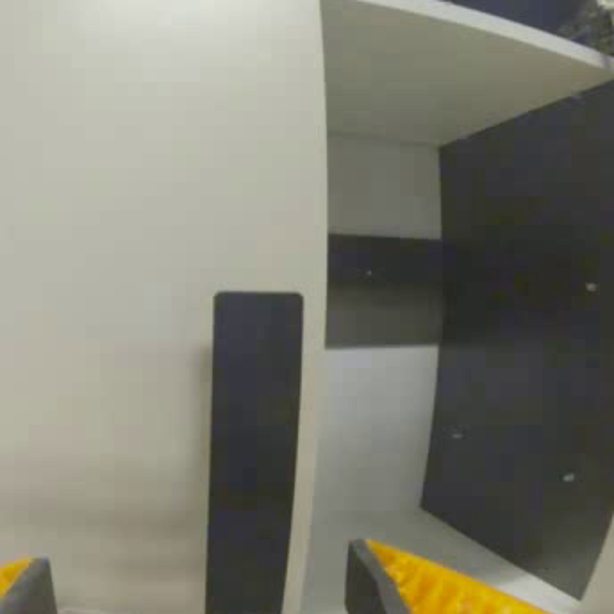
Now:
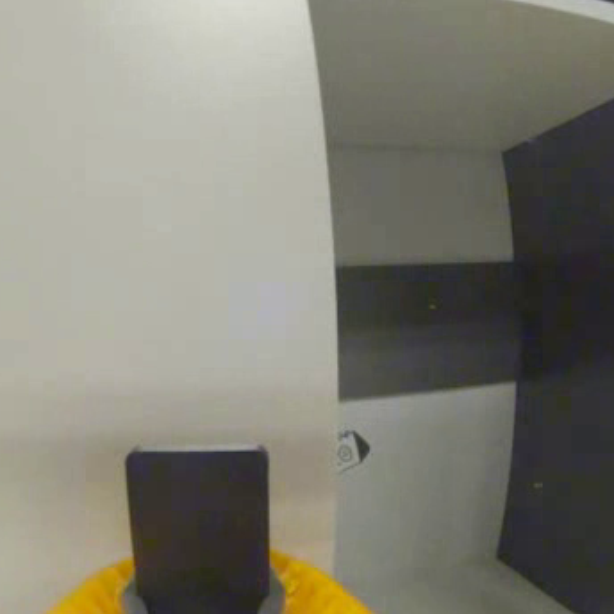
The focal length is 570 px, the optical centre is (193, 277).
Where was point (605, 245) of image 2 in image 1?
[521, 228]
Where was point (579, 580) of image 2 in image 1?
[490, 522]
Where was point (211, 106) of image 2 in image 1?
[250, 87]
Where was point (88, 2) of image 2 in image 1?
[164, 0]
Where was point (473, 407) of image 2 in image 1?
[402, 363]
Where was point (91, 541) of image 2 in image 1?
[140, 404]
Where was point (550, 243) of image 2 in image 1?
[472, 226]
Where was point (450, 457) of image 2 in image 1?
[380, 407]
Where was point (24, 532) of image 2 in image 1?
[86, 398]
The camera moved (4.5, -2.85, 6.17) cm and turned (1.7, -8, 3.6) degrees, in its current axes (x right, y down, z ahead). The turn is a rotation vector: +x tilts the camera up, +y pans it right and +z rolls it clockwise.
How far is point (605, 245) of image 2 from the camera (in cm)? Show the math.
In image 1: (521, 228)
Lens distortion: too large to triangulate
Depth ≈ 31.0 cm
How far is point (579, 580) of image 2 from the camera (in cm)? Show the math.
In image 1: (490, 522)
Lens distortion: too large to triangulate
Depth ≈ 30.8 cm
